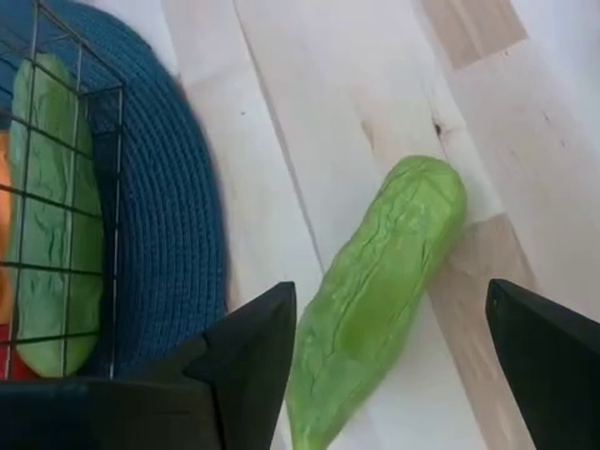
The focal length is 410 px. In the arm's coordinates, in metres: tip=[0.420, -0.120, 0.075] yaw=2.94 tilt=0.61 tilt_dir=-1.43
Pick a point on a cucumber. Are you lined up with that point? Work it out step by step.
Cucumber: pixel (356, 320)
Going straight down, the gripper lands at: (408, 305)
Error right in the image: about -0.019 m
Error up in the image: about -0.005 m
Image right, in the arm's axes = (cos(yaw), sin(yaw)) = (cos(2.94), sin(2.94)) = (-0.980, 0.200)
Image up, in the arm's axes = (-sin(yaw), cos(yaw)) = (-0.200, -0.980)
Move = error right * image right + error up * image up = -0.019 * (-0.980, 0.200) + (-0.005) * (-0.200, -0.980) = (0.020, 0.001) m
New position = tip + move = (0.420, -0.120) + (0.020, 0.001) = (0.440, -0.119) m
Distance to move = sqrt(0.020^2 + 0.001^2) = 0.02002 m
Lined up (within 0.02 m)? 0.02002 >= 0.02, so no
